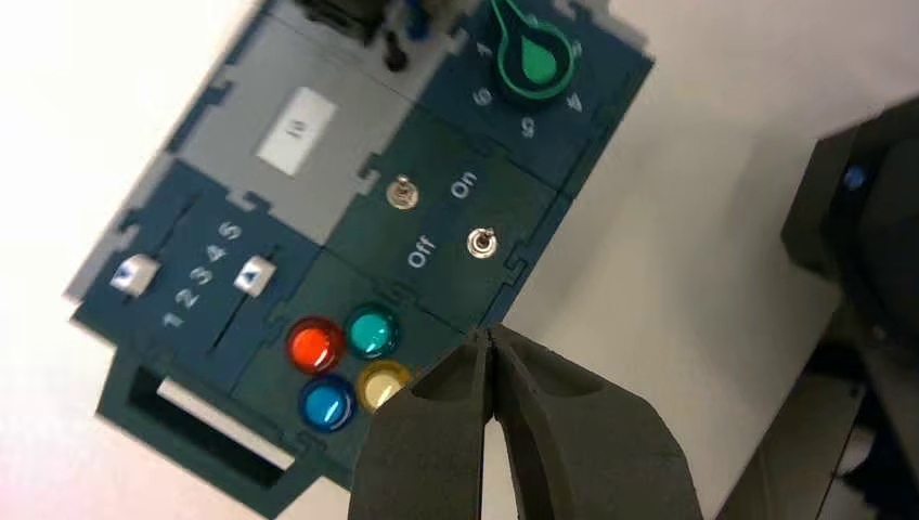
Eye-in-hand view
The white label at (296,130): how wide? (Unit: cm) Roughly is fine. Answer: 3
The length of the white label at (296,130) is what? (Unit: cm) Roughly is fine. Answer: 5
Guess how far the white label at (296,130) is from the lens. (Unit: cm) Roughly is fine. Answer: 27
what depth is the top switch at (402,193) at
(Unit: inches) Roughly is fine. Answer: 11
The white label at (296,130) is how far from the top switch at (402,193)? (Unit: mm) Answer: 72
